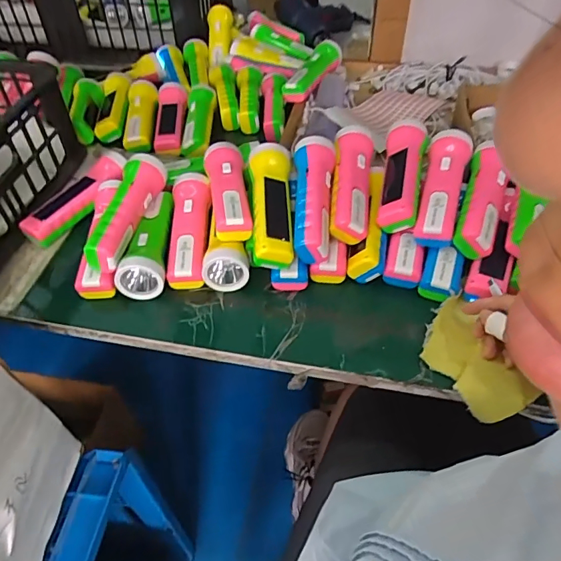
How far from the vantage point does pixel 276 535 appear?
1.133 metres

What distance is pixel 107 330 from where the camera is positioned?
1.639 feet

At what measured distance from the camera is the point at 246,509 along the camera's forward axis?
118.1cm

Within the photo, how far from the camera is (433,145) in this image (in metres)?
0.567

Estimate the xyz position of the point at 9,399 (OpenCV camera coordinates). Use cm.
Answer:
(-26.2, 11.5, 43.9)

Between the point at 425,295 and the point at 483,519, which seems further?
the point at 425,295

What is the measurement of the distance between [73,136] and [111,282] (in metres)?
0.330

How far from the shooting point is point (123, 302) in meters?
0.524

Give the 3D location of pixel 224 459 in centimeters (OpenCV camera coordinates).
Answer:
(-16.1, 51.7, 131.5)

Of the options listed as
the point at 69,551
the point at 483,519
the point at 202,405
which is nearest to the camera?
the point at 483,519

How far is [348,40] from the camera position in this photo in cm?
101.3

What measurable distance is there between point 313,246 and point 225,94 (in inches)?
16.93

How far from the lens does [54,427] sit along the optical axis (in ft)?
1.684

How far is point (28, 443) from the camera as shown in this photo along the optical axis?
1.528 ft

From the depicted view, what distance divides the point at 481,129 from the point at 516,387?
0.422m

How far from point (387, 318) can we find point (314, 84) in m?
0.479

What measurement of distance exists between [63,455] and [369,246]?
431 millimetres

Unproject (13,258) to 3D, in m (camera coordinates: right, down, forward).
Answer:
(-0.342, -0.028, 0.580)

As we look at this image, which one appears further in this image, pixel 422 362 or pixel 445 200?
pixel 445 200

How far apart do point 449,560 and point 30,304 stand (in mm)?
507

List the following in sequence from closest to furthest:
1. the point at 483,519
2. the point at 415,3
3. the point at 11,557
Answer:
the point at 483,519 < the point at 11,557 < the point at 415,3

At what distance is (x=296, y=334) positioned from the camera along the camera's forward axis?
492mm

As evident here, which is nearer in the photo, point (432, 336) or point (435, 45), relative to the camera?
point (432, 336)
